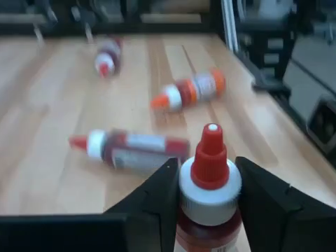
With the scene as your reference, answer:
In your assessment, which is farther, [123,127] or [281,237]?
[123,127]

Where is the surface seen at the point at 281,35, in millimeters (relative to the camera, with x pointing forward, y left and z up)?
(596, -311, 250)

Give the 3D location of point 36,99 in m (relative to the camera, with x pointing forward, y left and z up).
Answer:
(0.338, 0.185, 0.037)

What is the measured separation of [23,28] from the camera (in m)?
0.551

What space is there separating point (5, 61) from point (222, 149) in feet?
1.617

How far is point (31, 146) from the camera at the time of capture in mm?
261

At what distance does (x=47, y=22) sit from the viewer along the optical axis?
54.9cm

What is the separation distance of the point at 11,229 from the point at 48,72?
427mm

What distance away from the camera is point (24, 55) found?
1.530ft

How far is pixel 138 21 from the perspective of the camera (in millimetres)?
572

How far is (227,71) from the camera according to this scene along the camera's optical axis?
41.4 centimetres

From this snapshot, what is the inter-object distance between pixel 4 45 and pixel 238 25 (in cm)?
54.3

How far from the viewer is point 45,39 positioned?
1.784 feet

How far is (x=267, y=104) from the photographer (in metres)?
0.325

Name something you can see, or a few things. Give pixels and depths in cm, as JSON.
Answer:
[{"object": "sauce bottle", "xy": [209, 211], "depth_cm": 8.8}, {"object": "red cap", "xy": [209, 158], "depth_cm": 8.3}]

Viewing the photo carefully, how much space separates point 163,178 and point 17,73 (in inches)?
16.67

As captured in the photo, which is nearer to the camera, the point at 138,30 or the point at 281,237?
the point at 281,237

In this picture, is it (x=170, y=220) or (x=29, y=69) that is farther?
(x=29, y=69)
